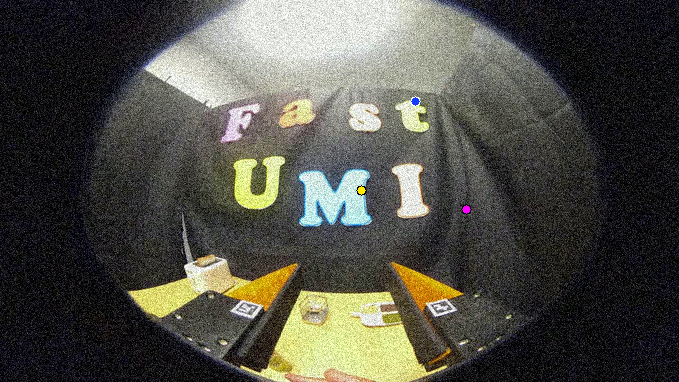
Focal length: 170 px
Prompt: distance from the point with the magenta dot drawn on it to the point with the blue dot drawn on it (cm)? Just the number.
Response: 79.9

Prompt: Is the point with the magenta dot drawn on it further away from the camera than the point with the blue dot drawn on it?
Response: no

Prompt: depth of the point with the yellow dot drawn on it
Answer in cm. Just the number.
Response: 80.2

